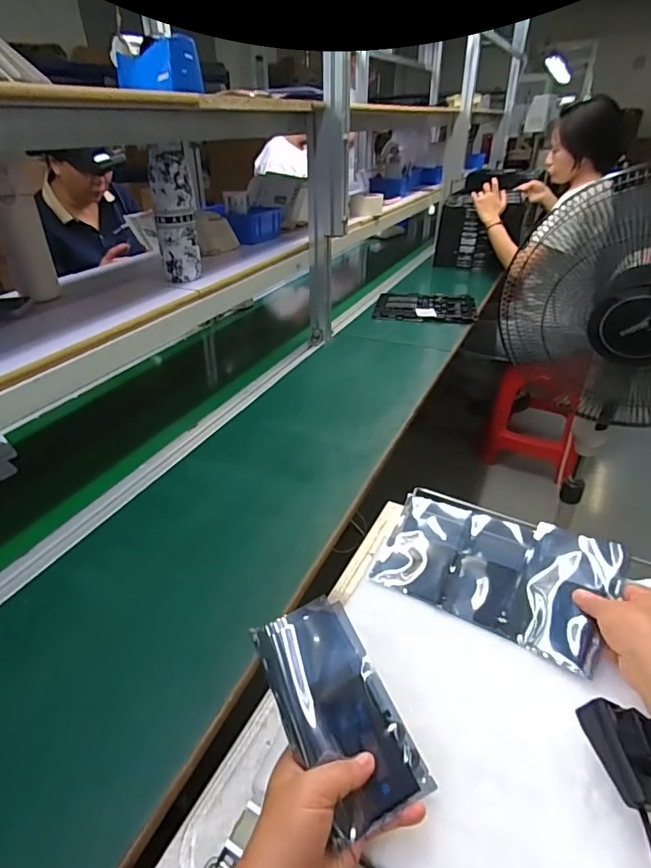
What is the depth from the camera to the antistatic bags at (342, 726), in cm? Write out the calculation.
Edge pixels: (278, 617), (379, 830)
Actual span across the line of sight ≈ 18.4 cm
Span in pixels = √((379 − 278)² + (830 − 617)²) = 236 px
Focal length ≈ 480 px
Depth = focal length × actual span / span in pixels = 480 × 18.4 / 236 = 37.4 cm
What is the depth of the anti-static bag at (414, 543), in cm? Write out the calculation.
Edge pixels: (439, 501), (403, 594)
Actual span across the line of sight ≈ 12.4 cm
Span in pixels = √((439 − 403)² + (594 − 501)²) = 100 px
Depth = focal length × actual span / span in pixels = 480 × 12.4 / 100 = 59.5 cm
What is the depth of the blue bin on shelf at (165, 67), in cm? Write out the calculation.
Edge pixels: (116, 63), (200, 63)
Actual span across the line of sight ≈ 16.0 cm
Span in pixels = 200 − 116 = 84 px
Depth = focal length × actual span / span in pixels = 480 × 16.0 / 84 = 91.4 cm
